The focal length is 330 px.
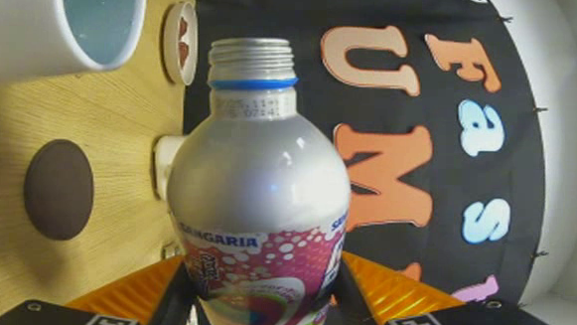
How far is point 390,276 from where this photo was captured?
0.118 m

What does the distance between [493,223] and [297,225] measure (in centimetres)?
99.0

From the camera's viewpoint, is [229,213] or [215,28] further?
[215,28]

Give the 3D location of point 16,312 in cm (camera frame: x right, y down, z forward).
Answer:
(-8.0, 5.5, 6.2)

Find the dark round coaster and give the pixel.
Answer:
(59,190)

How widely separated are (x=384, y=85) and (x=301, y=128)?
0.775 m

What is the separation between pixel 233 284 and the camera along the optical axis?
10.5 cm

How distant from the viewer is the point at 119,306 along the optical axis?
8.9 cm

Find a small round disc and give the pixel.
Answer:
[180,43]

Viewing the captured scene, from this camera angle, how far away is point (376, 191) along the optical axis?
0.791m

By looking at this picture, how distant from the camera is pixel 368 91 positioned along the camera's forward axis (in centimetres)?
80.0

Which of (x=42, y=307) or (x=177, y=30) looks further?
(x=177, y=30)

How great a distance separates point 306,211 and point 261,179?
18 millimetres

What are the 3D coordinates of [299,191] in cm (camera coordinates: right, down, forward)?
(0.3, 1.0, 9.4)

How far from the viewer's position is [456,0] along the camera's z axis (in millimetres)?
875

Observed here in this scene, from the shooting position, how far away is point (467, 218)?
824 mm

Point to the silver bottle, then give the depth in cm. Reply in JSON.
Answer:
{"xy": [256, 190], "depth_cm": 9.1}

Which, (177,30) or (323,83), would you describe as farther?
(323,83)

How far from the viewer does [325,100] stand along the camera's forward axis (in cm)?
78.4

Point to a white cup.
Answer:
(10,16)
